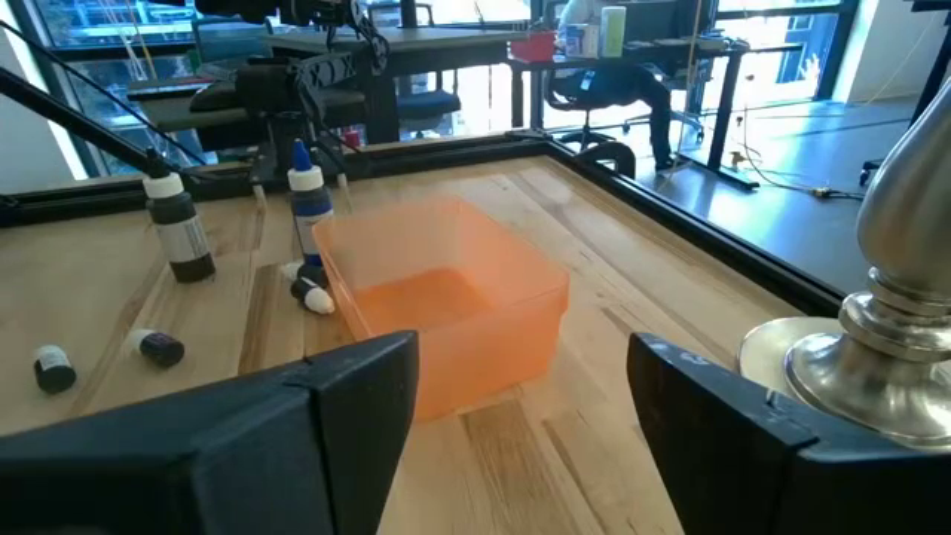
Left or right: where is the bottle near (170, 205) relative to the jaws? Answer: It's left for the bottle near (170, 205).
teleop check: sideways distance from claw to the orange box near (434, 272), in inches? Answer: 2.2 in left, more or less.
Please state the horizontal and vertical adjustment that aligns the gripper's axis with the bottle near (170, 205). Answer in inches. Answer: Move the gripper 10.8 in left and 1.4 in down.
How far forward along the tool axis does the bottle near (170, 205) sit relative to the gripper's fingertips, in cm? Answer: 29.5 cm more.
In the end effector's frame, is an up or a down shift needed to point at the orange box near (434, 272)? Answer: Move down.
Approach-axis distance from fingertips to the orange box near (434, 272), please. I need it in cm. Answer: Something like 30.1 cm.
